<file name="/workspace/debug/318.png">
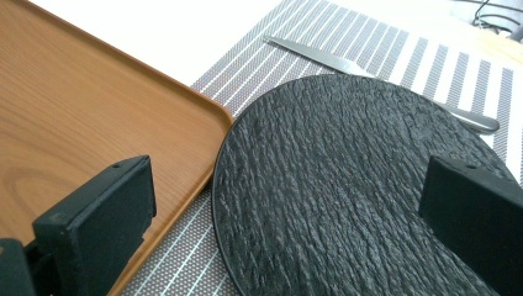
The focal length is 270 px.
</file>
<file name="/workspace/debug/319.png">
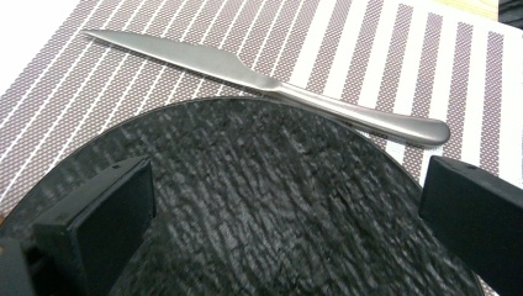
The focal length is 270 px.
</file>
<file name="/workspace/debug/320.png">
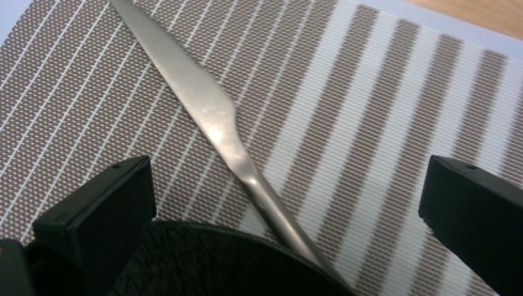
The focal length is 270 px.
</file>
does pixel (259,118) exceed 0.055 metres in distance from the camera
yes
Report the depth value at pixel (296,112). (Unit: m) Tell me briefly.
I'd estimate 0.132 metres.
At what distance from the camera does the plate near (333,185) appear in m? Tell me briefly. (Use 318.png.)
I'd estimate 0.186 metres.
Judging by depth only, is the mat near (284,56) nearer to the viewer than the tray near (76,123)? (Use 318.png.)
no
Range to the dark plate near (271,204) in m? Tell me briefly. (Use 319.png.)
Looks like 0.128 metres.
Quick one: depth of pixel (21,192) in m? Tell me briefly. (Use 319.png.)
I'd estimate 0.135 metres.
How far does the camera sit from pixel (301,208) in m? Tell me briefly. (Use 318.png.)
Maybe 0.174 metres.
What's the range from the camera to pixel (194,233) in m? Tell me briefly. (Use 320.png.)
Its depth is about 0.098 metres.
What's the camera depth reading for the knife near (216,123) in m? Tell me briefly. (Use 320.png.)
Roughly 0.130 metres.
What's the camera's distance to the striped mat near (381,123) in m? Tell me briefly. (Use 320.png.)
That's 0.130 metres.
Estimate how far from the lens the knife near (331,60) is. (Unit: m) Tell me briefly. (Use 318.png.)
I'd estimate 0.267 metres.
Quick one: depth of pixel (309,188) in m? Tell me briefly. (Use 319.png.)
Roughly 0.131 metres.
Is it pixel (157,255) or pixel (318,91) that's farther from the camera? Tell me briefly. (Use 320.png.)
I think pixel (318,91).
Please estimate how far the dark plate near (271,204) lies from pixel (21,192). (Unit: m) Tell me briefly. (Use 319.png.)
Roughly 0.127 metres in a straight line.
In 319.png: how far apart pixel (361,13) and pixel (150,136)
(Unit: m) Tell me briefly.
Around 0.170 metres.
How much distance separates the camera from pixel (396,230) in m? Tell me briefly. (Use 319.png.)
Depth: 0.125 metres.
